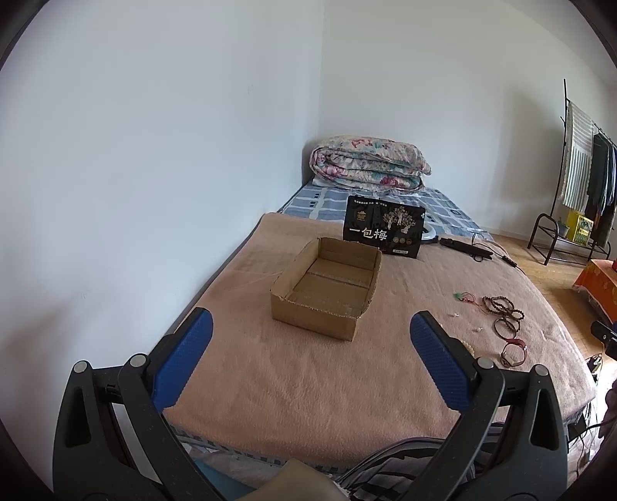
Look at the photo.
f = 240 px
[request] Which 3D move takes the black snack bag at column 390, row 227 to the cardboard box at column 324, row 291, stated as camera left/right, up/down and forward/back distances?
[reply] left 0.204 m / down 0.151 m / back 0.158 m
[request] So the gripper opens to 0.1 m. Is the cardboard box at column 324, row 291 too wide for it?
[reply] yes
